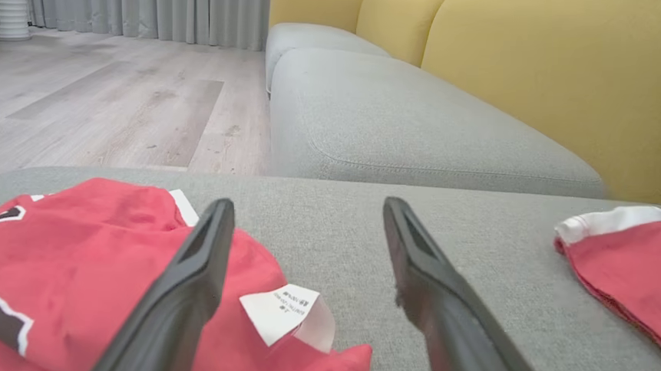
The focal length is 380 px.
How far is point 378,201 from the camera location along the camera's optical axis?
0.368 m

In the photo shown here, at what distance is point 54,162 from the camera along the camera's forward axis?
3.427ft

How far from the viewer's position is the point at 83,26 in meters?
3.036

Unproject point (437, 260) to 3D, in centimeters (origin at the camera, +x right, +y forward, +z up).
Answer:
(2.3, 8.4, -1.6)

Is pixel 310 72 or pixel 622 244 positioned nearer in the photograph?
pixel 622 244

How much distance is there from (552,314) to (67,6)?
12.847 feet

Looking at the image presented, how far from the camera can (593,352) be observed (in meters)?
0.226

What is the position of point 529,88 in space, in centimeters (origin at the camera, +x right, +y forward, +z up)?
(49.3, 95.0, 24.2)

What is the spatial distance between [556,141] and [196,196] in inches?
32.06

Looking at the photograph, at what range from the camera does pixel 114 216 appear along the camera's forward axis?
21.0cm

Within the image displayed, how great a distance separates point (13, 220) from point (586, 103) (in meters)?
0.932

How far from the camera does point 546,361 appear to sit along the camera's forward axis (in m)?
0.215

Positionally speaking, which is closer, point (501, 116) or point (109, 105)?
point (501, 116)

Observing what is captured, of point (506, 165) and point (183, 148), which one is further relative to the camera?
point (183, 148)

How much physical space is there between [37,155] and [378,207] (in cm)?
117.9

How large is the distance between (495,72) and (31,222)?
115.2 cm

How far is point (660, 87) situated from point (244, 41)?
10.568 feet

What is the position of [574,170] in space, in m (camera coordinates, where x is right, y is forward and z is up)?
(0.426, 0.672, 0.026)

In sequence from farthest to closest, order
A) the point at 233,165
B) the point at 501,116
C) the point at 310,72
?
1. the point at 233,165
2. the point at 310,72
3. the point at 501,116

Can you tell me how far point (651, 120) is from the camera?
2.149 feet

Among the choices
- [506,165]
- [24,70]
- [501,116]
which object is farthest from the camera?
[24,70]

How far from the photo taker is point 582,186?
66.1cm

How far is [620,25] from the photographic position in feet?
2.405
